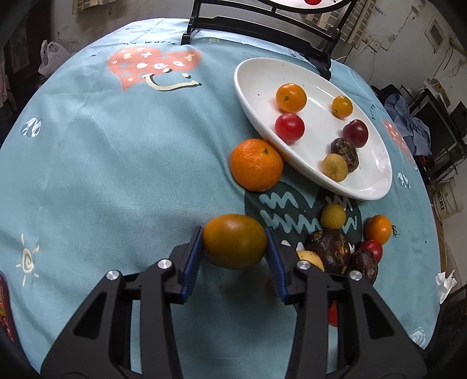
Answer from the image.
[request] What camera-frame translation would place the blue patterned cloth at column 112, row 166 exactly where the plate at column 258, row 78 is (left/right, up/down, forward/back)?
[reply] right by 139 millimetres / up by 135 millimetres / forward by 92 millimetres
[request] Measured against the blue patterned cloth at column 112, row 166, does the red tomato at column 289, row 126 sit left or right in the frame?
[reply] right
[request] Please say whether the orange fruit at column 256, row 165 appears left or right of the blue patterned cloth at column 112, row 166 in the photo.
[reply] right
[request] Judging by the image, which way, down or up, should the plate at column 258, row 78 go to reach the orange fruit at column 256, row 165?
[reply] down
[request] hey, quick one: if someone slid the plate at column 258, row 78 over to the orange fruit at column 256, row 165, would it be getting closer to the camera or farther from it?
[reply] closer
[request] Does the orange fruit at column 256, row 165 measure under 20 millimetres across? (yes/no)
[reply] no
